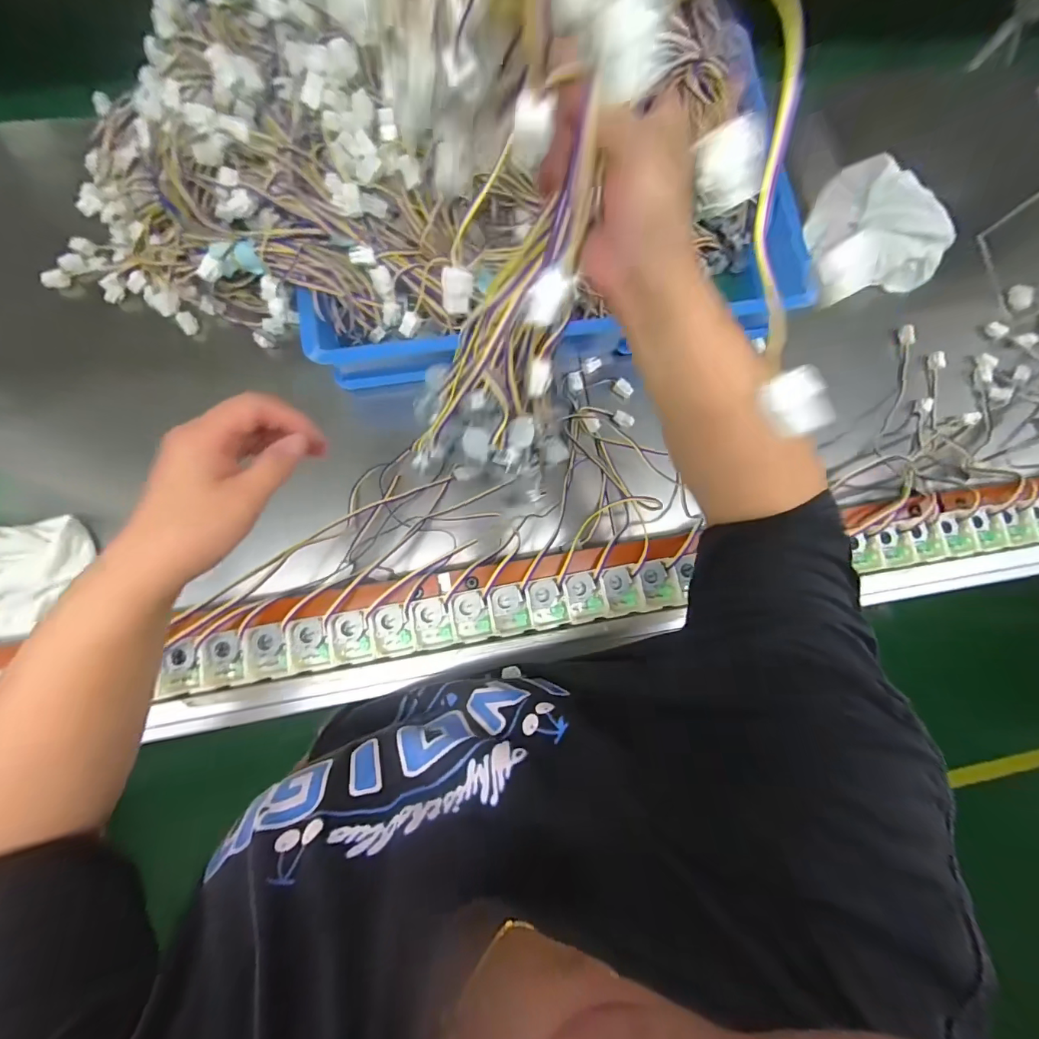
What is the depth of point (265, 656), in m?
0.379
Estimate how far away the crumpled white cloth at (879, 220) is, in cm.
65.0
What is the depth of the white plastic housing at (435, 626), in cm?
40.8
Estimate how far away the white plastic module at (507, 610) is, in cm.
41.9
